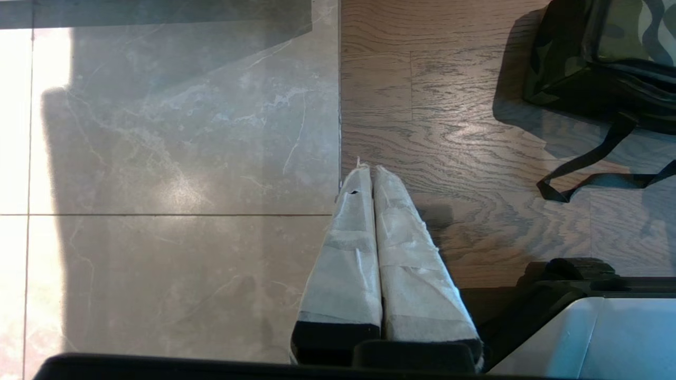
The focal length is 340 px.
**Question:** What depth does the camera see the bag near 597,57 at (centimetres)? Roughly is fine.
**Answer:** 44

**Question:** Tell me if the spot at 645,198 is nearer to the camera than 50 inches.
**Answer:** Yes

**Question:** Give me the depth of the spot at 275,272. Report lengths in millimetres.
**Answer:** 610

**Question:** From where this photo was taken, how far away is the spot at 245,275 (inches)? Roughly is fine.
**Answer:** 24

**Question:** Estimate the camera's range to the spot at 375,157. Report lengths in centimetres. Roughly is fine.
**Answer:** 61

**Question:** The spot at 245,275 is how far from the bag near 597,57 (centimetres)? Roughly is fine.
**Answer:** 62

